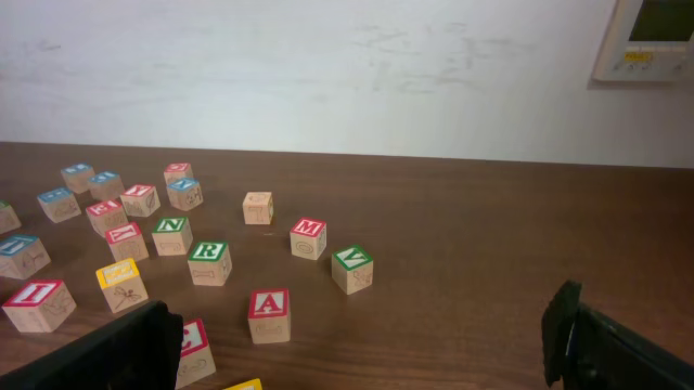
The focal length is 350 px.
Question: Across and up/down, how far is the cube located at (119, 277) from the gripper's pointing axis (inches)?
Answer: Aligning the claw with the cube located at (119, 277) in the end effector's frame takes 7.8 inches to the left and 4.9 inches down.

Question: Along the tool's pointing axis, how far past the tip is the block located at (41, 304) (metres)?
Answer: Estimated 0.145 metres.

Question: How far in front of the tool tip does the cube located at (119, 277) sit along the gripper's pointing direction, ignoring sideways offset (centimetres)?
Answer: Around 17.6 centimetres forward.

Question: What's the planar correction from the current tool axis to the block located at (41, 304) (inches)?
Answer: It's 9.7 inches to the left and 5.0 inches down in the gripper's frame.

